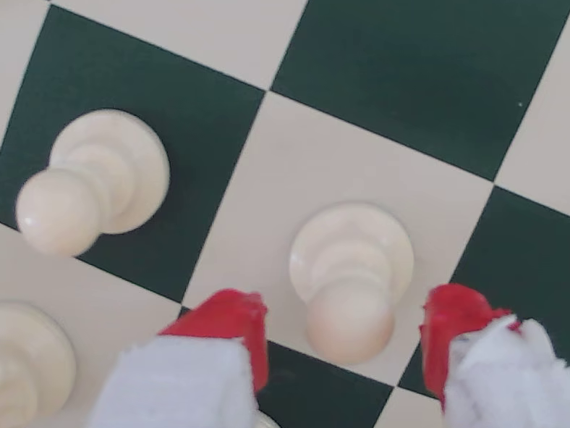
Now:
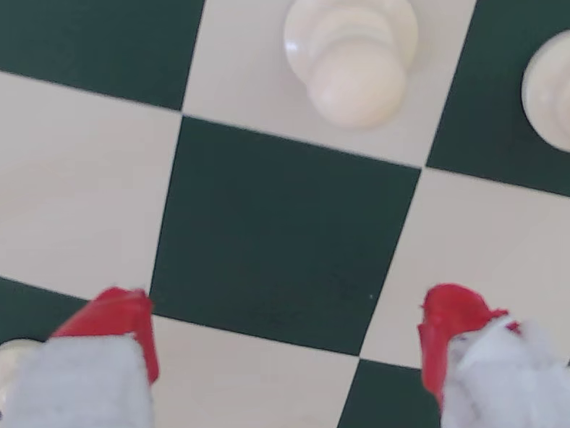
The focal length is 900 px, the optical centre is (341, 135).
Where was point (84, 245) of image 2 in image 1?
out of view
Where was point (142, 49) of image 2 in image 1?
out of view
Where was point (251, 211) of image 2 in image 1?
out of view
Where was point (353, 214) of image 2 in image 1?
[517, 2]
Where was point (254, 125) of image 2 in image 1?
out of view
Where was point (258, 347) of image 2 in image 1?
[387, 153]
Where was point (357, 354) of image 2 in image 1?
[493, 178]
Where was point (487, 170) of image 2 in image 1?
out of view
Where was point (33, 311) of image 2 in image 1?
[136, 74]
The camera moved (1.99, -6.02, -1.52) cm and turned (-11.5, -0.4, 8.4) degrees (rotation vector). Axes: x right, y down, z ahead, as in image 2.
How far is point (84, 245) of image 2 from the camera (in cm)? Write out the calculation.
Match in image 1: out of view, so can't triangulate
Estimated depth ~ 13.7 cm
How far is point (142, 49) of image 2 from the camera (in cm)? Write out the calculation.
Match in image 1: out of view, so can't triangulate
Estimated depth ~ 12.5 cm
